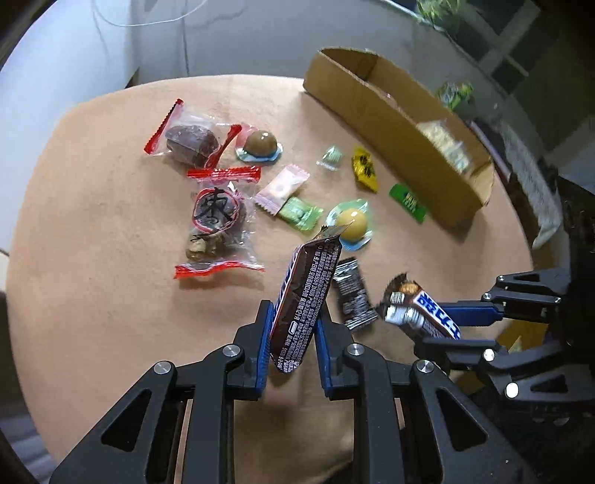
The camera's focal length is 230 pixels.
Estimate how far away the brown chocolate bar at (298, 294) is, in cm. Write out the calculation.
Physical span ~ 2.0 cm
Opposite edges: (281, 289), (322, 303)
Apparent span = sqrt((322 - 281)**2 + (303 - 289)**2) = 43 px
Depth = focal length * physical span / apparent span = 230 * 2.0 / 43 = 10.7 cm
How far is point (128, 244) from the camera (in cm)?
13.9
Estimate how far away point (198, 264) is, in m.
0.147
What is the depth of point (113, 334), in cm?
11.5
